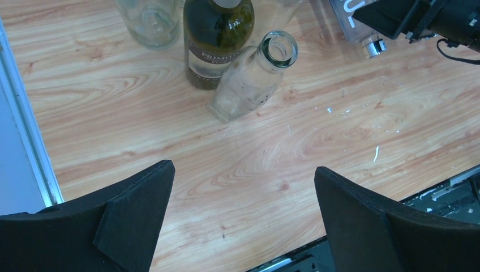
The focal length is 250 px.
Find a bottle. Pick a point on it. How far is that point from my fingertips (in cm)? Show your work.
Where the fingertips would meet: at (243, 169), depth ~ 14.9 cm
Bottle: at (251, 80), depth ~ 22.3 cm
Ahead = object depth - fingertip depth = 22.3 - 14.9 = 7.4 cm
Right of the fingertips ~ 0.7 cm
Down from the fingertips ~ -7.1 cm
Straight-line distance = sqrt(ahead**2 + right**2 + down**2) = sqrt(7.4**2 + 0.7**2 + (-7.1)**2) = 10.3 cm
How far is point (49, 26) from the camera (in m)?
0.38
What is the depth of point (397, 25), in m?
0.34
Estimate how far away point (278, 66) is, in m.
0.18
